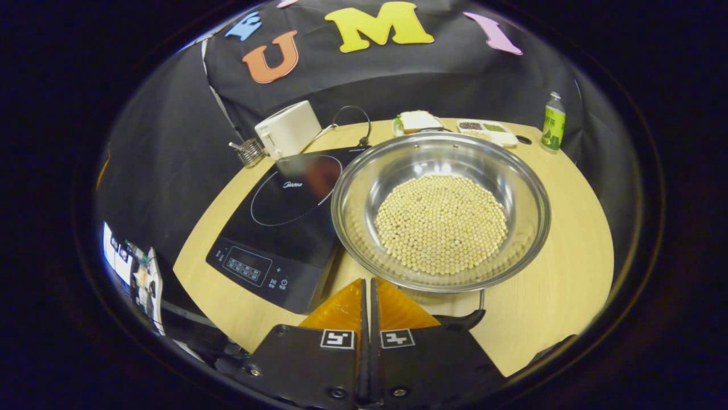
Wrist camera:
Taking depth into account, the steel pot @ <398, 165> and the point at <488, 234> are 19 cm apart.
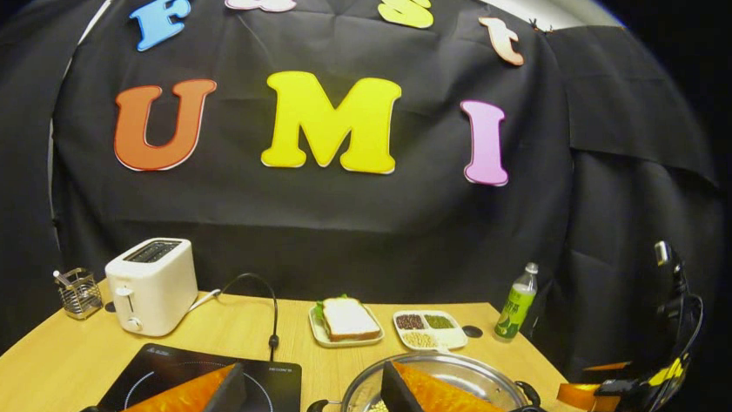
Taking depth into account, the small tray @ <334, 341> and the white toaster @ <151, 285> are 36 cm apart.
